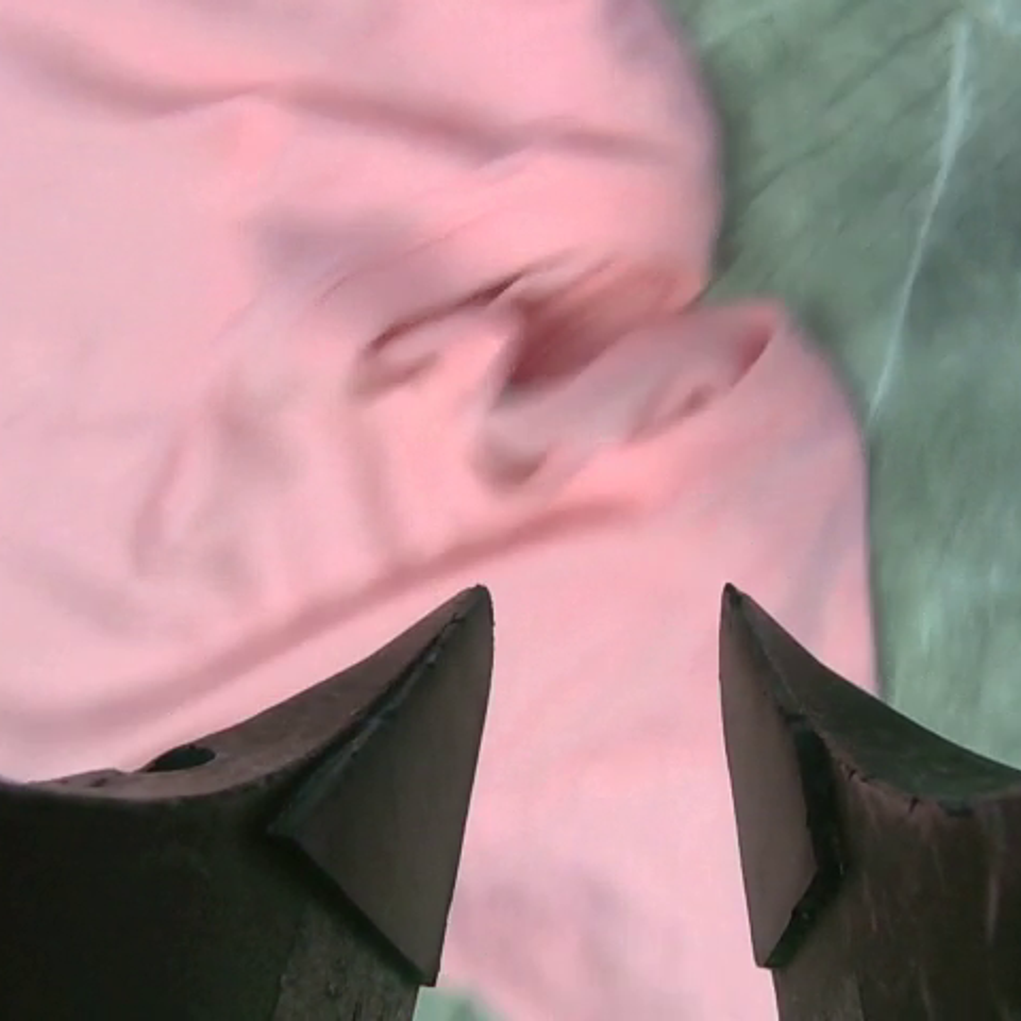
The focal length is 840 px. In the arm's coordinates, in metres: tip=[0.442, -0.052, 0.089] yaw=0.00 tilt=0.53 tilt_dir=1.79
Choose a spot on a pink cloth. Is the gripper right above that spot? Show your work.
Pink cloth: at (324, 341)
Where the gripper would land: (651, 472)
Offset right in the image ≈ -0.086 m
Offset up in the image ≈ 0.033 m
Image right, in the arm's axes = (cos(yaw), sin(yaw)) = (cos(0.00), sin(0.00)) = (1.000, 0.000)
Image up, in the arm's axes = (-sin(yaw), cos(yaw)) = (0.000, 1.000)
Move = offset right × image right + offset up × image up = -0.086 × (1.000, 0.000) + 0.033 × (0.000, 1.000) = (-0.086, 0.033) m
Goal = tip + move = (0.442, -0.052) + (-0.086, 0.033) = (0.356, -0.019) m
Distance to move = √((-0.086)² + 0.033²) = 0.092 m
Lined up (within 0.02 m)? 0.092 ≥ 0.02, so no
